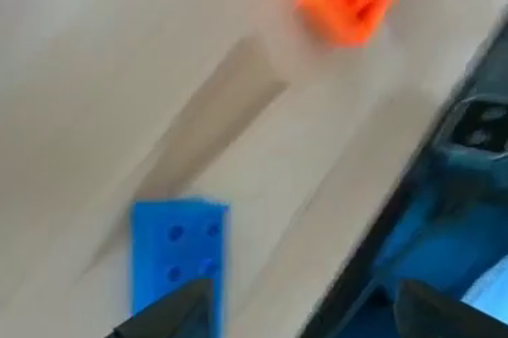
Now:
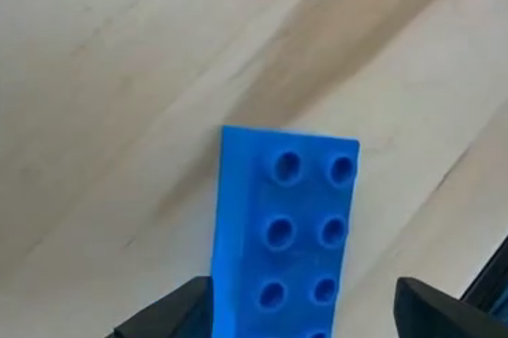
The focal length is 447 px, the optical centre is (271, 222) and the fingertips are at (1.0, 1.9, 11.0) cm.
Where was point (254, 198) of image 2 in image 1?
[157, 252]
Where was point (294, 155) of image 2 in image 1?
[180, 227]
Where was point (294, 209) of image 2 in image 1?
[183, 259]
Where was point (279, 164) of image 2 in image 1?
[170, 232]
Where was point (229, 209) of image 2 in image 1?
[142, 259]
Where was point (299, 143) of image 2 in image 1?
[184, 214]
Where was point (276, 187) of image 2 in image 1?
[170, 246]
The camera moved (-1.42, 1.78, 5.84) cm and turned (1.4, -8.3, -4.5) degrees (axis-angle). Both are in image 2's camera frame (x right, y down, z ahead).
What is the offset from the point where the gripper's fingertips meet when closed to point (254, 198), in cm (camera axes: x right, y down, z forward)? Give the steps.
Match in image 1: (157, 252)
Lens distortion: small
With the camera's turn undone = (157, 252) rotated by (-1.4, 8.3, 4.5) degrees = (221, 256)
Disparity in y = 256 - 198 = 58 px
Pixels from centre = 256 - 222 = 34 px
Depth = (focal length * move down - pixels from centre * move ahead) / disparity = (447 * 1.78 - 34 * 5.84) / 58 = (795.66 - 198.56) / 58 = 597.1 / 58 = 10.3 cm
Right of the camera = (x - centre x) * depth / focal length = (254 - 271) * 10.3 / 447 = -0.4 cm
Down from the camera = (y - centre y) * depth / focal length = (198 - 222) * 10.3 / 447 = -0.6 cm
Offset = (right, down, depth) - fingertips = (-0.4, -0.6, 10.3) - (1.0, 1.9, 11.0) = (-1.4, -2.5, -0.7) cm
Between the fingers? no
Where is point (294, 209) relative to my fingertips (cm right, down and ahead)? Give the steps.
Match in image 1: (183, 259)
Lens distortion: small
With the camera's turn undone = (183, 259) rotated by (-1.4, 8.3, 4.5) degrees = (246, 265)
Disparity in y = 265 - 209 = 56 px
Pixels from centre = 265 - 222 = 43 px
Depth = (focal length * move down - pixels from centre * move ahead) / disparity = (447 * 1.78 - 43 * 5.84) / 56 = (795.66 - 251.12) / 56 = 544.54 / 56 = 9.7 cm
Right of the camera = (x - centre x) * depth / focal length = (294 - 271) * 9.7 / 447 = 0.5 cm
Down from the camera = (y - centre y) * depth / focal length = (209 - 222) * 9.7 / 447 = -0.3 cm
Offset = (right, down, depth) - fingertips = (0.5, -0.3, 9.7) - (1.0, 1.9, 11.0) = (-0.5, -2.2, -1.3) cm
Between the fingers? no
